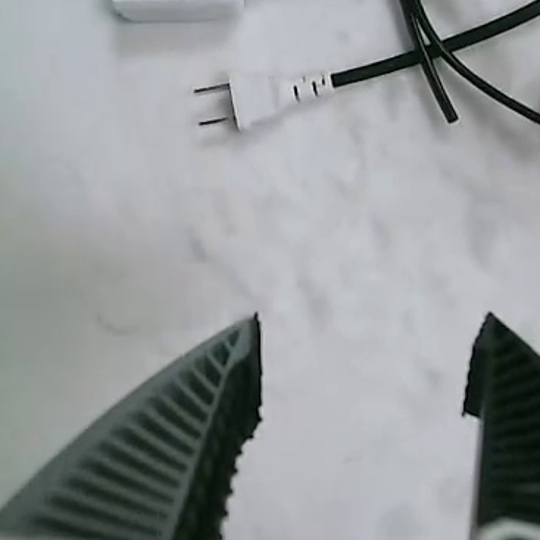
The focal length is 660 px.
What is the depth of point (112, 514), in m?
0.082
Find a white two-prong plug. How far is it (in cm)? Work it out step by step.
Location: (262, 97)
Edges: (265, 75), (265, 121)
Apparent span = 121 − 75 = 46 px
True span ≈ 1.8 cm
Distance from the camera = focal length × true span / apparent span = 660 × 1.8 / 46 = 25.8 cm
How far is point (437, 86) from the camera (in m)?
0.239
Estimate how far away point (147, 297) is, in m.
0.272
